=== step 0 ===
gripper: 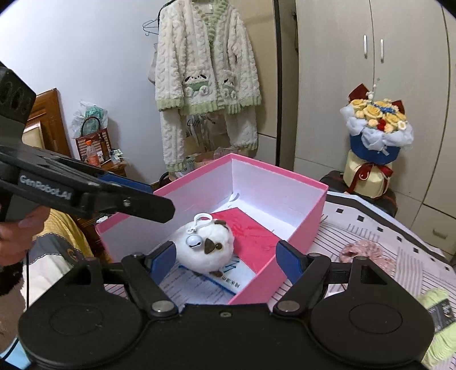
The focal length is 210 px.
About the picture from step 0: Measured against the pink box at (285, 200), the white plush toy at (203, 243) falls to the left in the image.
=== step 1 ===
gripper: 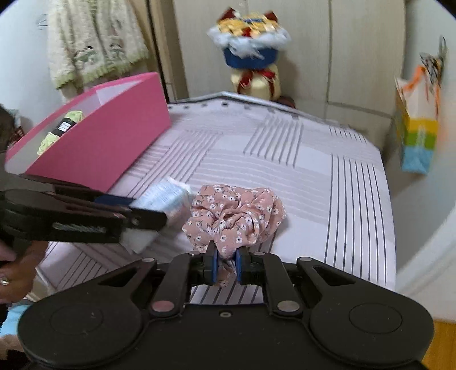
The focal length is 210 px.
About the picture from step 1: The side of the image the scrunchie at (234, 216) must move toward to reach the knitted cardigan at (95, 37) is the left.
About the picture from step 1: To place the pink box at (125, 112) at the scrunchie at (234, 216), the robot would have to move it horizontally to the right in the image.
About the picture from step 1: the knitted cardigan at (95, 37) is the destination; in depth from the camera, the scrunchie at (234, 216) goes farther
